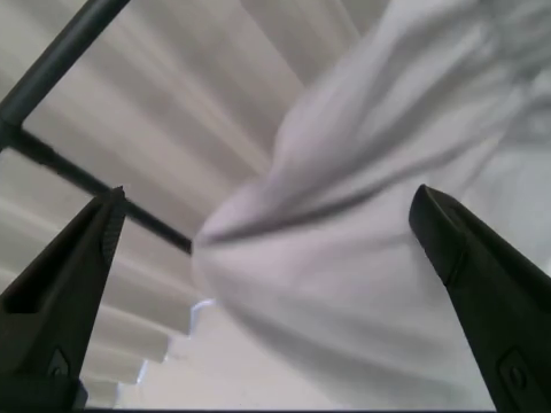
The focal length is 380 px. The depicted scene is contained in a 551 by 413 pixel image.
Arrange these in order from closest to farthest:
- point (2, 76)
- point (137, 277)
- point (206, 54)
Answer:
point (2, 76), point (206, 54), point (137, 277)

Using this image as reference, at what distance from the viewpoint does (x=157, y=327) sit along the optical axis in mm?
1420

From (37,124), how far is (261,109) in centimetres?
61.1

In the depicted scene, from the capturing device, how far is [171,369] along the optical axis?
149.6 cm

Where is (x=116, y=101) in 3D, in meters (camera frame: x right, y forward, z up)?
(-0.411, 0.926, 0.273)

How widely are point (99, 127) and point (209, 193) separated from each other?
0.41 metres

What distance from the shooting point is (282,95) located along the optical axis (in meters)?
1.13

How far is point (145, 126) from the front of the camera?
997 mm

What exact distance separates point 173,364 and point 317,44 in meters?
1.31

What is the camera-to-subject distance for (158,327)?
1420 millimetres

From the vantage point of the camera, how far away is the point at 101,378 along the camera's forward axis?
1470 millimetres

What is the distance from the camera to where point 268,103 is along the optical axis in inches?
44.56

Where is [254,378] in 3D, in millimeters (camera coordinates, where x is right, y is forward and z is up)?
(-75, 1290, -599)

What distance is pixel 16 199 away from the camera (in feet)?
3.08

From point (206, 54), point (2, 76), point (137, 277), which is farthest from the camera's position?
point (137, 277)

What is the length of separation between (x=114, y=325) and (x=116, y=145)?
73.4 centimetres

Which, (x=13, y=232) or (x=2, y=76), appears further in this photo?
(x=13, y=232)

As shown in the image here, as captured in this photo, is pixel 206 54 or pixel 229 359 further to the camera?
pixel 229 359

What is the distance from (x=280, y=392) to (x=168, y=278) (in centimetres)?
56.3

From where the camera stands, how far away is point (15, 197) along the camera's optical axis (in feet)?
3.08

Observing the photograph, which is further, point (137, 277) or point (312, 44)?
point (137, 277)

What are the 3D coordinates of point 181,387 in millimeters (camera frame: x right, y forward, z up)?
(-368, 1428, -714)

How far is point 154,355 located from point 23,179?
927 mm
